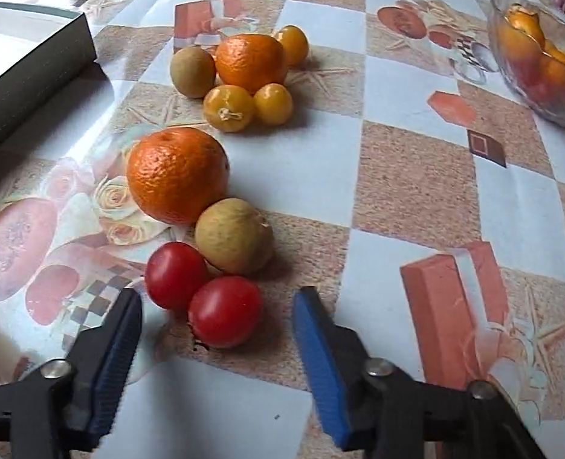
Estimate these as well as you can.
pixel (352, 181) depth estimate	16.3cm
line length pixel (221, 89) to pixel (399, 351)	13.3cm
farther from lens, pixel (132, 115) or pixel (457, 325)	pixel (132, 115)
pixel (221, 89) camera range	16.0cm
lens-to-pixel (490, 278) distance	14.4cm
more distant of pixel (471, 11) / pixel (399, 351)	pixel (471, 11)
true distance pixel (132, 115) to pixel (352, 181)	11.6cm
